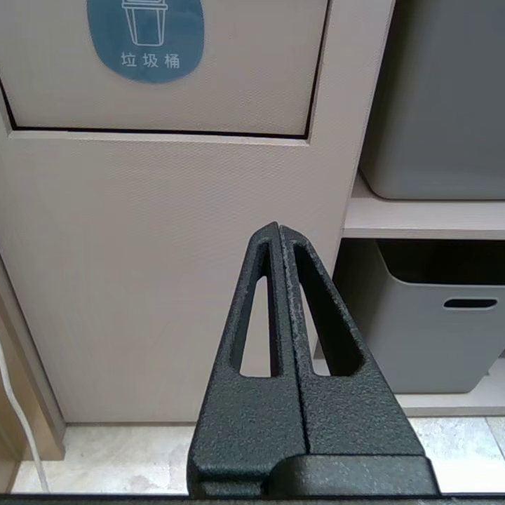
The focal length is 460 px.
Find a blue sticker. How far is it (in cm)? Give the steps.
Location: (146, 32)
Opposite edges: (92, 41), (203, 41)
Apparent span = 203 - 92 = 111 px
True span ~ 10.1 cm
Distance = focal length * true span / apparent span = 460 * 10.1 / 111 = 41.9 cm
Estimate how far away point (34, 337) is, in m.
0.659
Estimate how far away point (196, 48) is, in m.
0.420
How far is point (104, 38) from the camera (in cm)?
41.2
